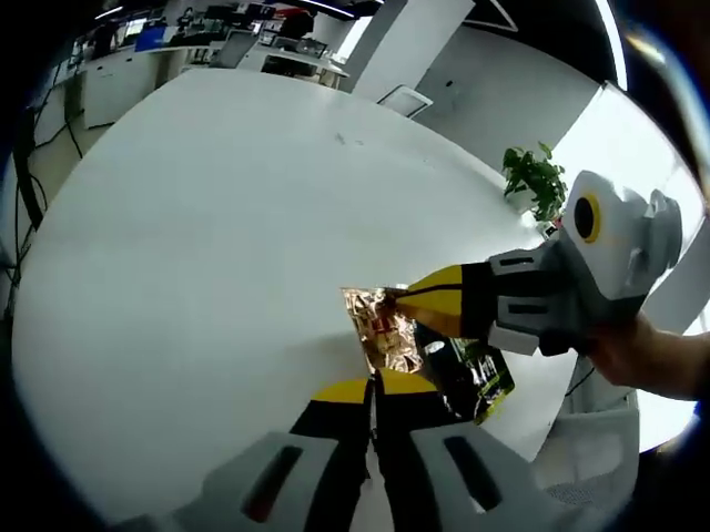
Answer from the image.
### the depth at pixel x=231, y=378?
roughly 11.6 cm

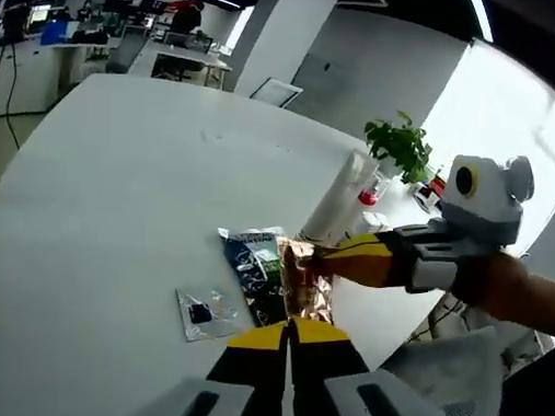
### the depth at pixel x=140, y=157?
roughly 38.0 cm

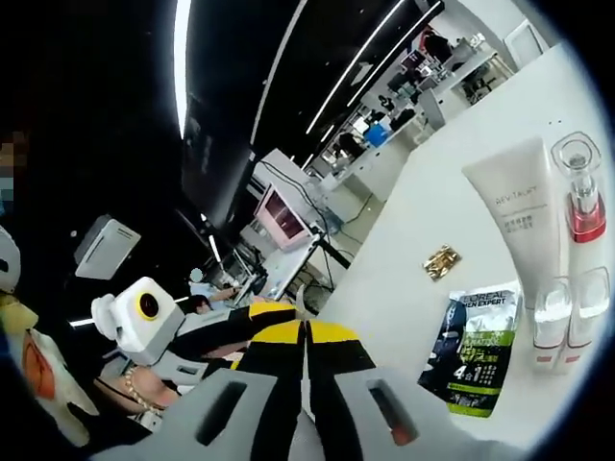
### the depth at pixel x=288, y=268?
roughly 70.5 cm

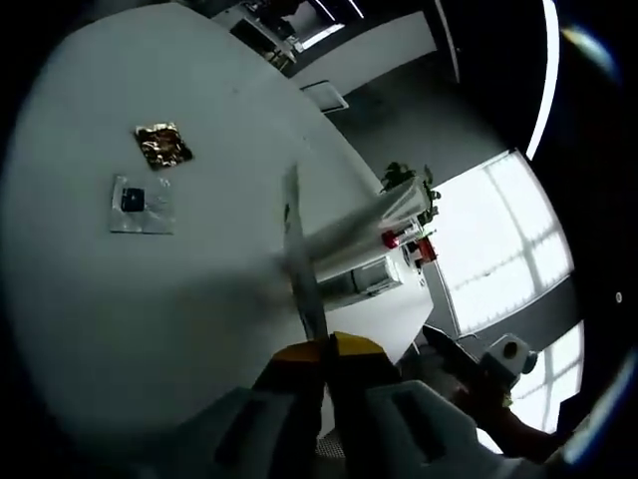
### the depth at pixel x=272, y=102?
roughly 49.0 cm

